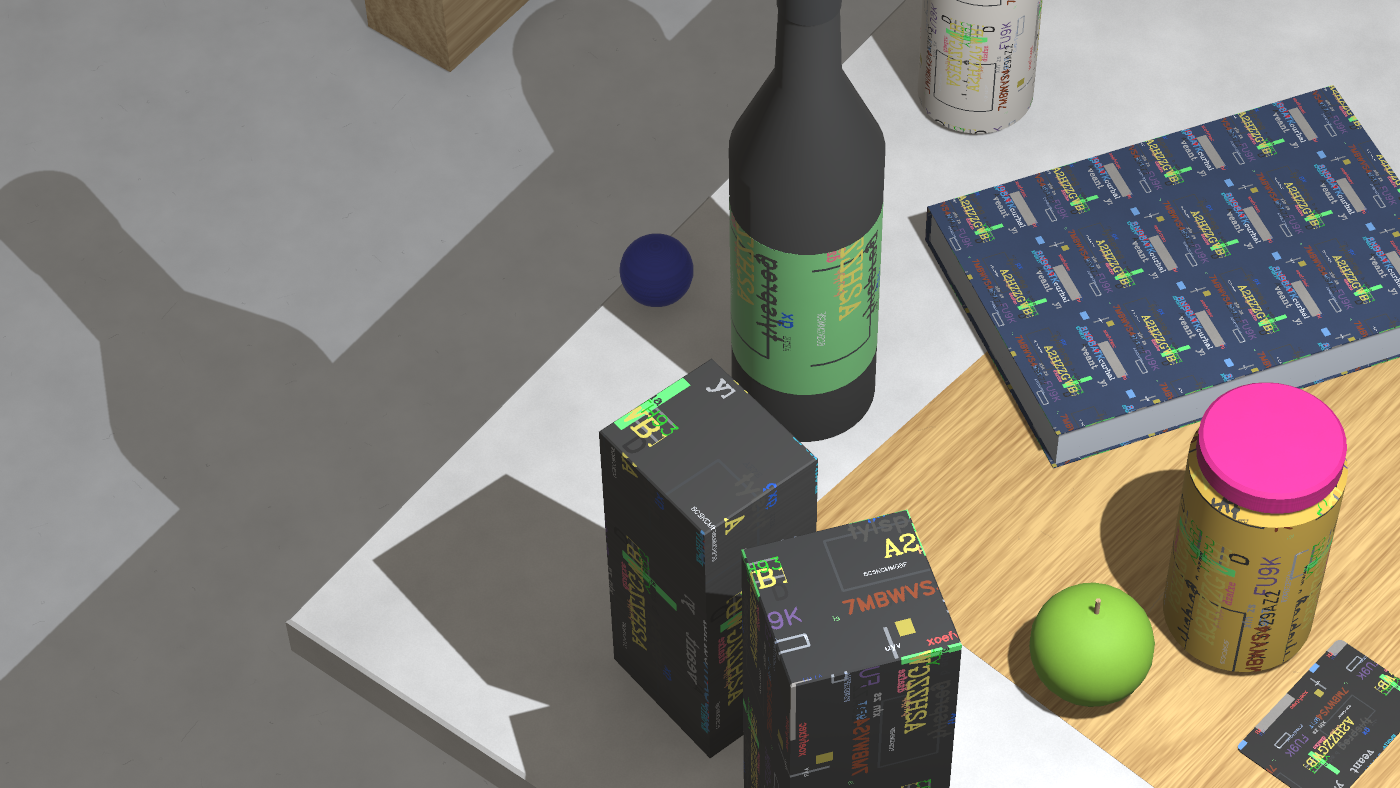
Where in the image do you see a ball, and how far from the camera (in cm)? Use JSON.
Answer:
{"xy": [656, 270], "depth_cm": 169.9}

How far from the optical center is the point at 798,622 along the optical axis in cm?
136.0

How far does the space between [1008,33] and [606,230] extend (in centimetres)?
98.6

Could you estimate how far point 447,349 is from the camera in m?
2.613

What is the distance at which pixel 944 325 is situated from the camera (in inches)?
67.64

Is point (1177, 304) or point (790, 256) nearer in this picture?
point (790, 256)

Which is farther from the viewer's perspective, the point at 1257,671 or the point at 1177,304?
the point at 1177,304

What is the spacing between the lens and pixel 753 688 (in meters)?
1.441

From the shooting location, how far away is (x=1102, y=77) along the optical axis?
1829mm

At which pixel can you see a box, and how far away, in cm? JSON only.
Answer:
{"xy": [691, 536], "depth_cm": 141.8}

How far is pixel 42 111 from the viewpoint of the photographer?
2785mm

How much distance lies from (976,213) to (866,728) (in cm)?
42.8

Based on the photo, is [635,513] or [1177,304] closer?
[635,513]

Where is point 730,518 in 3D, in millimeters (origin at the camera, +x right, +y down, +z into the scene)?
(13, 55, 1412)

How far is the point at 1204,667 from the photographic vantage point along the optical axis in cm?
158.0

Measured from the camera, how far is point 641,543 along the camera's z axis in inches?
58.00

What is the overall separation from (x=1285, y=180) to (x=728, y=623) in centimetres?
46.1

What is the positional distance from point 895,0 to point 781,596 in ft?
5.094

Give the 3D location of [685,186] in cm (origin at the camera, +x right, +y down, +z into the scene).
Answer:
(-1.2, -17.6, 271.9)
